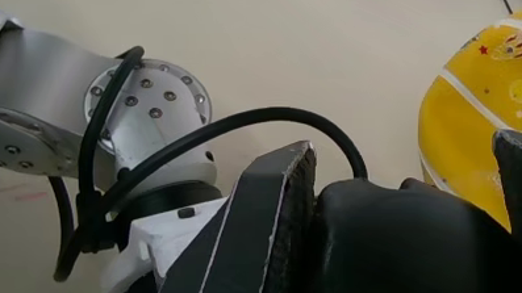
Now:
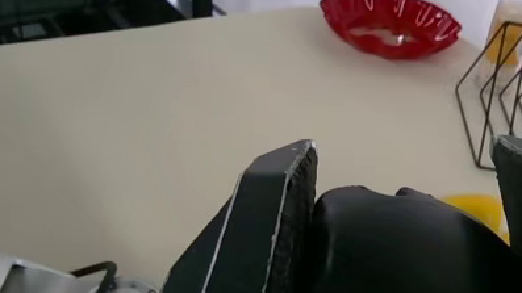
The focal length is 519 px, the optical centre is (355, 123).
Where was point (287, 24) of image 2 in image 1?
out of view
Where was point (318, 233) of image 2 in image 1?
on the gripper
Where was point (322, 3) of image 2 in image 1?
out of view
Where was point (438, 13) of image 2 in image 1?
out of view
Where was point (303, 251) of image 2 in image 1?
on the gripper
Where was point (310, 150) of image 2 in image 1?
on the gripper
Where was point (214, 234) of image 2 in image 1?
on the gripper
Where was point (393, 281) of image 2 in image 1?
on the gripper
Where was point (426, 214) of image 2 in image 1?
on the gripper
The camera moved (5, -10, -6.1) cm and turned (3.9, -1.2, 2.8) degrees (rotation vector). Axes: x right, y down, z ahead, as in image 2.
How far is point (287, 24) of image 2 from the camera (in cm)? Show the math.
Same point in image 1: out of view, so can't triangulate
Depth by eye ≈ 88.0 cm
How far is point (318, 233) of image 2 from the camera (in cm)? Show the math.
Same point in image 1: it moves with the camera, so can't triangulate
Depth by eye ≈ 8.1 cm
